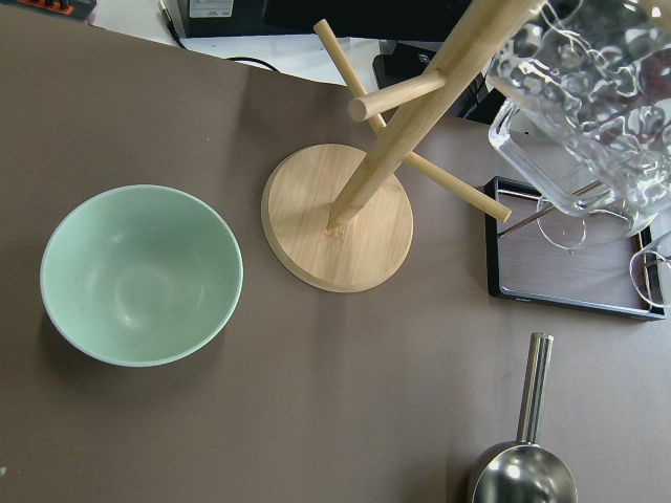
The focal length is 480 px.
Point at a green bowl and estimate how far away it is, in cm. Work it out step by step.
Pixel: (141, 275)
Edge pixels: (141, 186), (141, 366)
Span in pixels = 366 - 186 = 180 px
Real span: about 13.2 cm
Distance = focal length * real span / span in pixels = 480 * 13.2 / 180 = 35.2 cm
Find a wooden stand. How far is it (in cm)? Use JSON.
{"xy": [337, 215], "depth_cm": 43.6}
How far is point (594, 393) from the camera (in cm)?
48.9
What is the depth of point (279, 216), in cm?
43.7
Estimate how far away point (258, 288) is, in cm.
42.1
